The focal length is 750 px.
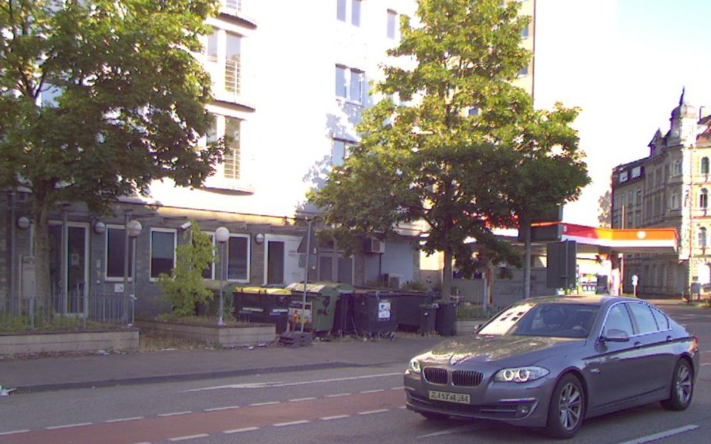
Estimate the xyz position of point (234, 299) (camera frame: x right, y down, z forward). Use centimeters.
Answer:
(-290, 177, 1761)

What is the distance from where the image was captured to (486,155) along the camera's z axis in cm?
2227

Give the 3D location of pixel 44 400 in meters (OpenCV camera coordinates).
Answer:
(-4.27, 2.35, 9.80)

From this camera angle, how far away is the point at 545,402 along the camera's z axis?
7.58 m

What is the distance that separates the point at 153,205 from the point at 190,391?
12.9 m

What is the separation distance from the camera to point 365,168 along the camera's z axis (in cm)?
2242

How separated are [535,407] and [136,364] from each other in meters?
8.30

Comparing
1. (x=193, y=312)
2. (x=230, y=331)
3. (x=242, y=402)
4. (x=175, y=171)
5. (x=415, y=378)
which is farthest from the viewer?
(x=193, y=312)

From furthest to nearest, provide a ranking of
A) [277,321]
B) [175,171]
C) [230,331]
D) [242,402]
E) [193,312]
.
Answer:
[193,312], [277,321], [230,331], [175,171], [242,402]

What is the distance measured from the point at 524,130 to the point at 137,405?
54.5ft

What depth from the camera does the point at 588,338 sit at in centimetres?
842

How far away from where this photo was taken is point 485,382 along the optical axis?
772cm

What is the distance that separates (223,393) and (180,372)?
8.59ft

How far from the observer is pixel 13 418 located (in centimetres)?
831

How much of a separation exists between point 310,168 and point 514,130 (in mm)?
7869

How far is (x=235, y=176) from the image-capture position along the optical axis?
25200 mm

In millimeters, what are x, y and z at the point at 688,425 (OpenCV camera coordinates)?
(3648, 2168, 8480)

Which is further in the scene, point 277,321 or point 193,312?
point 193,312

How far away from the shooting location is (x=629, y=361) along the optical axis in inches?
348

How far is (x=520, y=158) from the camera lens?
71.1 ft

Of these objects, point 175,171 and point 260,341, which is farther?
point 260,341

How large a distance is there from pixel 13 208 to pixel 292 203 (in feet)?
33.8

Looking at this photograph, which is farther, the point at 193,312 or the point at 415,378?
the point at 193,312
